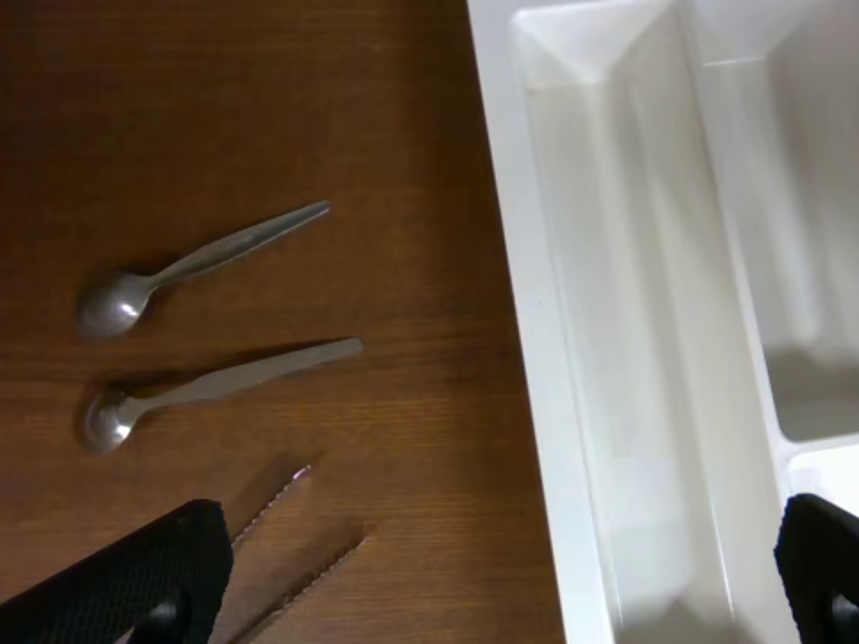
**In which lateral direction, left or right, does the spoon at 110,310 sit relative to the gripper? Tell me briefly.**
The side of the gripper that the spoon at 110,310 is on is the left.

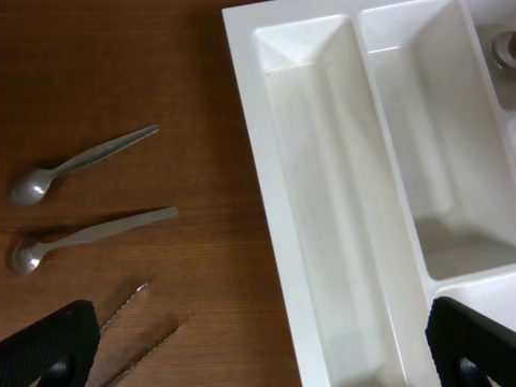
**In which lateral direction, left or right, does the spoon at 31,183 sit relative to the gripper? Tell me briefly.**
The side of the gripper that the spoon at 31,183 is on is the left.

